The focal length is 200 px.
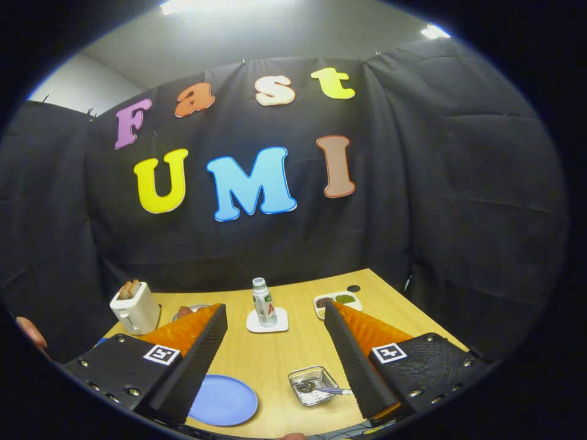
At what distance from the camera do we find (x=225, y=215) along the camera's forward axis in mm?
831

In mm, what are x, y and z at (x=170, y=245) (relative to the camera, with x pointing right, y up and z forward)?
(-571, -134, 800)

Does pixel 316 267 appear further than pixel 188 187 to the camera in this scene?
Yes

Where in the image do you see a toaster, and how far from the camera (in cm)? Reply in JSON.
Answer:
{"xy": [135, 307], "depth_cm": 43.2}

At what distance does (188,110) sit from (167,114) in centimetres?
12.1

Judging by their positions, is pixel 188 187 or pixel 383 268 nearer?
pixel 188 187

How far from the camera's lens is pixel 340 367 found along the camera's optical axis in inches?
13.81

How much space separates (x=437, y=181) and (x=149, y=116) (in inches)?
56.88

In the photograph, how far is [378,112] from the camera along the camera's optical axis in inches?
32.60

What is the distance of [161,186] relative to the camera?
769 mm

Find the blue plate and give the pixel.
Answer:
[223, 399]

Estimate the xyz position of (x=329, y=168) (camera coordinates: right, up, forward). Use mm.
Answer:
(168, 270, 878)

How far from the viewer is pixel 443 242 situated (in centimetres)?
67.9

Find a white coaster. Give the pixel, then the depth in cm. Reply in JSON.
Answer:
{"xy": [278, 326], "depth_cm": 55.1}

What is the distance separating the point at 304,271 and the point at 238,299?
1.098 feet

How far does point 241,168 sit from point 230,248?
0.404 meters

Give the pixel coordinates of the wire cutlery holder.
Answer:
(314, 385)

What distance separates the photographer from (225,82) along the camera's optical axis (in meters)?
0.766

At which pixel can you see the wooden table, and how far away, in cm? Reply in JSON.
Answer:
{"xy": [274, 354], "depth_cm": 42.9}

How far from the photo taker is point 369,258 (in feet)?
3.113

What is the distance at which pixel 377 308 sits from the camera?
587mm
